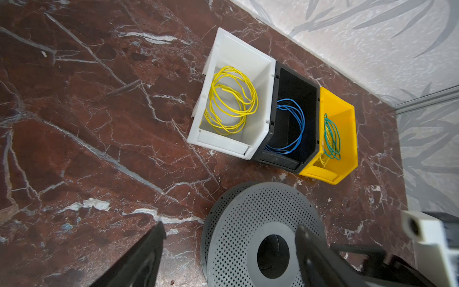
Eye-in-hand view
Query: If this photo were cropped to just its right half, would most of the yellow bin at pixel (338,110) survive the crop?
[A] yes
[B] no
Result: [A] yes
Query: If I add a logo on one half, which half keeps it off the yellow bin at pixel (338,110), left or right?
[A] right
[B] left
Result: [B] left
